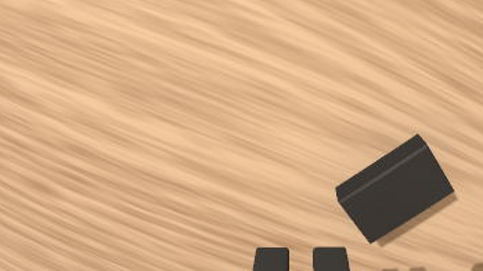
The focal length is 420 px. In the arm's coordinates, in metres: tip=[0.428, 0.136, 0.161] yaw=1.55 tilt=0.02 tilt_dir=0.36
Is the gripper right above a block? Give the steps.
Block: pixel (393, 190)
Spot straight below the gripper: (298, 137)
Offset right in the image ≈ 0.050 m
Offset up in the image ≈ -0.023 m
Image right, in the arm's axes = (cos(yaw), sin(yaw)) = (cos(1.55), sin(1.55)) = (0.021, 1.000)
Image up, in the arm's axes = (-sin(yaw), cos(yaw)) = (-1.000, 0.021)
Move = offset right × image right + offset up × image up = 0.050 × (0.021, 1.000) + (-0.023) × (-1.000, 0.021) = (0.024, 0.050) m
New position = tip + move = (0.428, 0.136) + (0.024, 0.050) = (0.452, 0.186) m
Distance to move = √(0.024² + 0.050²) = 0.055 m
Lined up (within 0.02 m)? 0.055 ≥ 0.02, so no
